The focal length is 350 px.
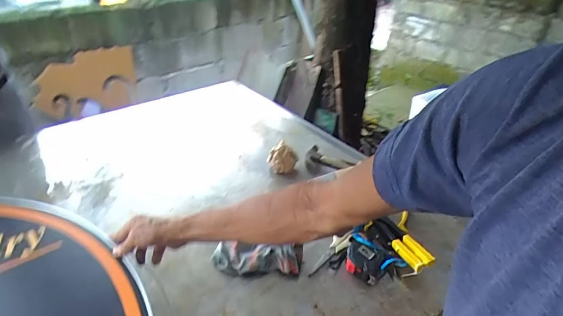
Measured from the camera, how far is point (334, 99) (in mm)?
2181

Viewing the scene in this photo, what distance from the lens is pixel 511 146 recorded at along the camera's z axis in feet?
0.794

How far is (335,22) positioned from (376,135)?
90.9 centimetres

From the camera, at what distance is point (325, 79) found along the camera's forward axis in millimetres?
2221

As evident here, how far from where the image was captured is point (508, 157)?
0.798ft

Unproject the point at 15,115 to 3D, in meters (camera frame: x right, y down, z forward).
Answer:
(-0.848, -0.135, 1.121)

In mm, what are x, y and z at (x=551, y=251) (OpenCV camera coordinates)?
(152, 53, 198)

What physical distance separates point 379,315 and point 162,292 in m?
0.433

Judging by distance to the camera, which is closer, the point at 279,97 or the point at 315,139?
the point at 315,139

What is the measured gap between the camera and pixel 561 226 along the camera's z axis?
0.634 ft

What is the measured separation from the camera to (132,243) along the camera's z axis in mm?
571

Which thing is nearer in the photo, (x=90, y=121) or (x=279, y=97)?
(x=90, y=121)

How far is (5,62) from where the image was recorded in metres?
1.105

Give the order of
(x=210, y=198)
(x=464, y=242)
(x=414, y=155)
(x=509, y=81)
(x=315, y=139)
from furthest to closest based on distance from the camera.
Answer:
(x=315, y=139) → (x=210, y=198) → (x=414, y=155) → (x=464, y=242) → (x=509, y=81)

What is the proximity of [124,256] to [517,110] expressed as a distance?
587mm

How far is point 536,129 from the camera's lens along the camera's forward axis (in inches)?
9.07

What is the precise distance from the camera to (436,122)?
0.302m

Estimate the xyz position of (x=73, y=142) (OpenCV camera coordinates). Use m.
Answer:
(-0.774, -0.058, 1.309)

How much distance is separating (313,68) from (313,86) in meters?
0.114

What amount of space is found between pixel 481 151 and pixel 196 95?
54.06 inches

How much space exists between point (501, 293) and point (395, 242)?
0.599 meters

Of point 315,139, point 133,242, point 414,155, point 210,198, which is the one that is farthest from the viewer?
point 315,139

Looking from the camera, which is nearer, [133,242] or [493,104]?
[493,104]
